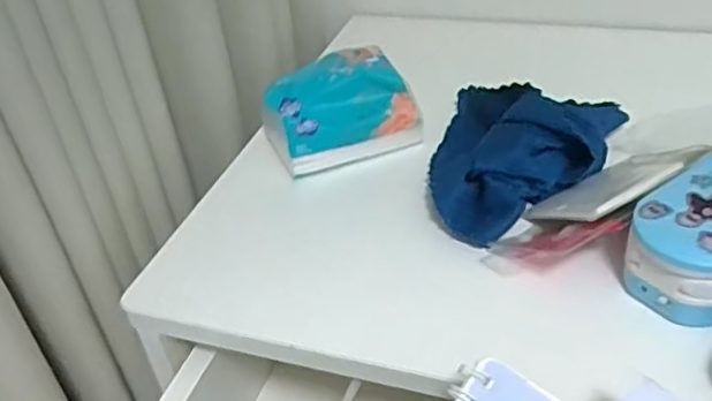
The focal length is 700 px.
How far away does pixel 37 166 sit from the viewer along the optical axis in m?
0.485

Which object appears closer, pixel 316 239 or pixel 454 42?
pixel 316 239

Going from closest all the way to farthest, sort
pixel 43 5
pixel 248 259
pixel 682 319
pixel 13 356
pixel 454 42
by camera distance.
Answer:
pixel 682 319 → pixel 43 5 → pixel 248 259 → pixel 13 356 → pixel 454 42

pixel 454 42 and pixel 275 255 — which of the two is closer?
pixel 275 255

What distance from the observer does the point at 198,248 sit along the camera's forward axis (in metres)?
0.534

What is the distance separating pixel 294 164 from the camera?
0.573 metres

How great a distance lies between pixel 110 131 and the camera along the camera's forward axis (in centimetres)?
55.0

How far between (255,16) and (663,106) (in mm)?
583

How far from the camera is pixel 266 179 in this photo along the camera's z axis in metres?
0.583

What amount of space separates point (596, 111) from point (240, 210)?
0.289 metres

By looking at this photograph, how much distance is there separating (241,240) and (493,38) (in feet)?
1.745

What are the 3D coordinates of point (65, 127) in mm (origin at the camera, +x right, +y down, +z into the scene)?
(-207, -52, 501)

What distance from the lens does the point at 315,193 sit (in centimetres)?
57.8

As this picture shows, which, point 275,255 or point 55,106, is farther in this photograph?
point 275,255

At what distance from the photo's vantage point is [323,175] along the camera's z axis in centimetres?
58.1

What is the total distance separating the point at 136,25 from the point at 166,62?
0.159 ft

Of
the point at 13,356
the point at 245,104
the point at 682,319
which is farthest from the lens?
the point at 245,104

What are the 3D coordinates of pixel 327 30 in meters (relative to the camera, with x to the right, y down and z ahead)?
(-0.034, -0.203, 0.842)

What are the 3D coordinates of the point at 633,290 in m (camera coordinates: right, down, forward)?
(0.173, 0.056, 0.439)

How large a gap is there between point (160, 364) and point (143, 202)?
15.5 cm

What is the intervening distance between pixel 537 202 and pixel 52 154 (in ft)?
1.149

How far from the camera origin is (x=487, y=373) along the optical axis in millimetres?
342

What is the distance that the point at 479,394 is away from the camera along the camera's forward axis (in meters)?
0.339
